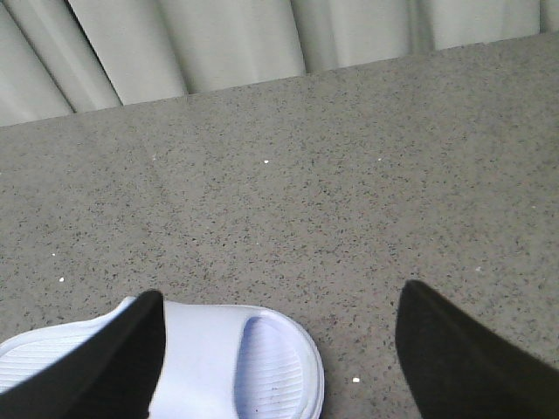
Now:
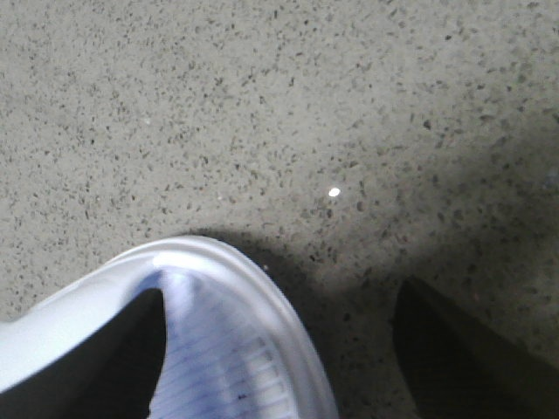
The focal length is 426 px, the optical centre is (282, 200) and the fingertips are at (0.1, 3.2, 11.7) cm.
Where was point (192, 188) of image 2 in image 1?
[270, 287]
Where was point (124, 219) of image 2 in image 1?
[226, 287]
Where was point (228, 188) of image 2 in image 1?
[289, 293]
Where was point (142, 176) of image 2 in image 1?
[245, 271]
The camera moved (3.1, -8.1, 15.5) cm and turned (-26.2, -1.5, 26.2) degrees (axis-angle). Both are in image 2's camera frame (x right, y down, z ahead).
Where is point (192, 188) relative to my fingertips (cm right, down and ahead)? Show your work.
Match in image 1: (270, 287)
Lens distortion: small
Without the rotation = (270, 287) rotated by (26.2, 1.5, -26.2) degrees = (276, 89)
Disparity in y = 89 - 188 = -99 px
Pixels from centre = 89 - 200 = -111 px
Depth = (focal length * move down - pixels from centre * move ahead) / disparity = (426 * (-8.1) - (-111) * 15.5) / (-99) = (-3450.6 - (-1720.5)) / (-99) = -1730.1 / (-99) = 17.5 cm
Right of the camera = (x - centre x) * depth / focal length = (192 - 282) * 17.5 / 426 = -3.7 cm
Down from the camera = (y - centre y) * depth / focal length = (188 - 200) * 17.5 / 426 = -0.5 cm
Offset = (right, down, depth) - fingertips = (-3.7, -0.5, 17.5) - (0.1, 3.2, 11.7) = (-3.8, -3.7, 5.8) cm
Would the fingertips close on that exact spot? no
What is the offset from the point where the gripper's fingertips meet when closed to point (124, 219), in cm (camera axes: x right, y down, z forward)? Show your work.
Match in image 1: (226, 287)
Lens distortion: small
Without the rotation = (226, 287) rotated by (26.2, 1.5, -26.2) degrees = (237, 109)
Disparity in x = 237 - 124 = 113 px
Pixels from centre = 237 - 282 = -45 px
Depth = (focal length * move right - pixels from centre * move ahead) / disparity = (426 * 3.1 - (-45) * 15.5) / 113 = (1320.6 - (-697.5)) / 113 = 2018.1 / 113 = 17.9 cm
Right of the camera = (x - centre x) * depth / focal length = (124 - 282) * 17.9 / 426 = -6.6 cm
Down from the camera = (y - centre y) * depth / focal length = (219 - 200) * 17.9 / 426 = 0.8 cm
Offset = (right, down, depth) - fingertips = (-6.6, 0.8, 17.9) - (0.1, 3.2, 11.7) = (-6.7, -2.4, 6.2) cm
Would the fingertips close on that exact spot? no
